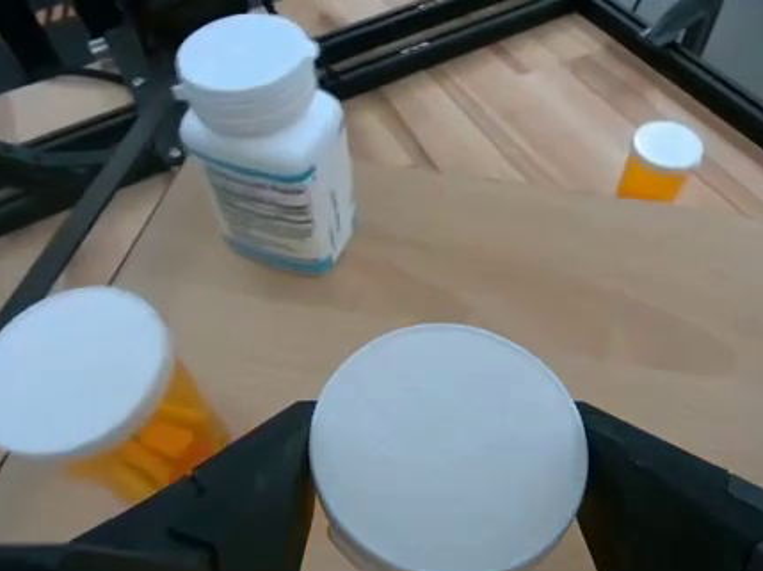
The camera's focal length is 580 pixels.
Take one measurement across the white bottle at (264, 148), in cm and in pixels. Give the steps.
True span ≈ 4.8 cm
Edge pixels: (207, 171), (343, 117)
Span in the image = √((343 − 207)² + (171 − 117)²) = 146 px
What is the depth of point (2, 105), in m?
0.535
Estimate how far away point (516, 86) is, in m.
0.516
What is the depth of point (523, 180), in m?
0.454
